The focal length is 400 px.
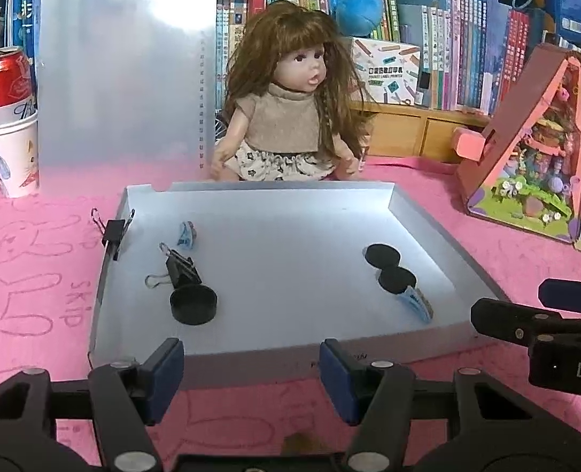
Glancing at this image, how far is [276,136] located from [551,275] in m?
0.37

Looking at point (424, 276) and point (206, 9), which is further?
point (206, 9)

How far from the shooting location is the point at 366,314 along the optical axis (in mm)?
301

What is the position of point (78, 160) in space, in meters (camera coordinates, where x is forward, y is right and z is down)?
(0.422, -0.250, -0.093)

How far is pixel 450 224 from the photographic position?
0.46 metres

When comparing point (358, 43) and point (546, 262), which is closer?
point (546, 262)

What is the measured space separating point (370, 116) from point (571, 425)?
0.49 metres

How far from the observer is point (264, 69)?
1.399 ft

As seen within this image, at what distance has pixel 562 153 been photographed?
1.382 ft

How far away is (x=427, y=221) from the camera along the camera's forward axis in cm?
39.2

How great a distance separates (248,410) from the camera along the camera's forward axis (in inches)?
8.52

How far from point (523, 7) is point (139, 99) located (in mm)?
703

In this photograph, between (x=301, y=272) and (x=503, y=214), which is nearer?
(x=301, y=272)

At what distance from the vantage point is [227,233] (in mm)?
371

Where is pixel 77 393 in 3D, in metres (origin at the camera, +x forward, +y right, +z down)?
(0.080, -0.051, 0.038)

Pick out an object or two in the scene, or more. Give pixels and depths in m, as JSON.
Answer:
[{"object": "clipboard", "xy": [128, 63], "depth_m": 0.415}, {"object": "black cap", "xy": [193, 304], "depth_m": 0.271}, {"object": "binder clip", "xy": [179, 270], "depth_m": 0.296}, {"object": "can", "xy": [5, 85], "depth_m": 0.331}, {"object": "seated doll", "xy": [288, 111], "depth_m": 0.465}, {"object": "paper cup", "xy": [13, 160], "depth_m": 0.383}]

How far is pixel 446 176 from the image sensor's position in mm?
590

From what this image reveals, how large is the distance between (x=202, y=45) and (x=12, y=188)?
0.29 m
